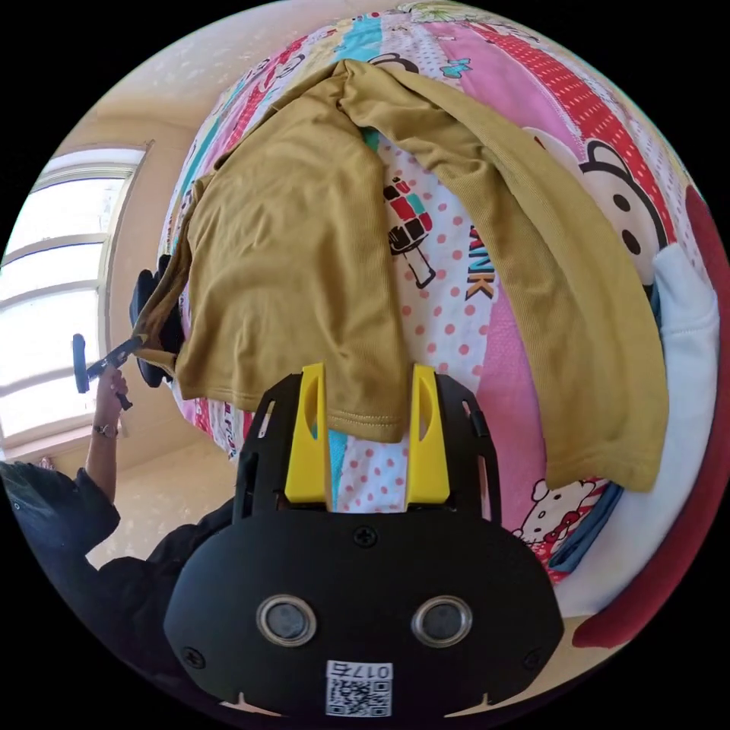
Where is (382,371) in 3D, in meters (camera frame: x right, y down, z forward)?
(0.013, -0.001, 0.153)

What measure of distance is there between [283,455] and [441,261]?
0.497ft

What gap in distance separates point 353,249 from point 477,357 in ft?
0.404

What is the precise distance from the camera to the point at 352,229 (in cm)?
14.9

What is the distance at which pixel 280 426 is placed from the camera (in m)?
0.081

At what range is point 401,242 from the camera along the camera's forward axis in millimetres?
143

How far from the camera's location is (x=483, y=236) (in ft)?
0.362

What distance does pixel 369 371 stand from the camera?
15.5 cm

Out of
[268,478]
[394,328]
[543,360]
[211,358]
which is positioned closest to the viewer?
[268,478]

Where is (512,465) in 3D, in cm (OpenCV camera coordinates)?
(10.3, 6.4, 11.8)

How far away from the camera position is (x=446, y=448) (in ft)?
0.238

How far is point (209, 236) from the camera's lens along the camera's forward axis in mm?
282

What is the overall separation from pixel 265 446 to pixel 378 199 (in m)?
0.187

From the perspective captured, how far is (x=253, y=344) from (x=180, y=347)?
0.378 meters

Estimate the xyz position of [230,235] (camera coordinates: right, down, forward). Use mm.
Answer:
(-204, -209, 244)

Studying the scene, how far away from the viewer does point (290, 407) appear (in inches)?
3.47

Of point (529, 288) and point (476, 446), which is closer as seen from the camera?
point (476, 446)

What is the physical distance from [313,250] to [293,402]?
147mm

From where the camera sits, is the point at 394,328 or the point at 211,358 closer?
the point at 394,328

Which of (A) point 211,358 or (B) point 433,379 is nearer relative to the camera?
(B) point 433,379

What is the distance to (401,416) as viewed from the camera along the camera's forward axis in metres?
0.150

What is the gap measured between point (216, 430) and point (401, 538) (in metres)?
0.399

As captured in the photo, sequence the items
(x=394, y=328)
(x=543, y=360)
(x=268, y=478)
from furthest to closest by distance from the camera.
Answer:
(x=394, y=328), (x=543, y=360), (x=268, y=478)
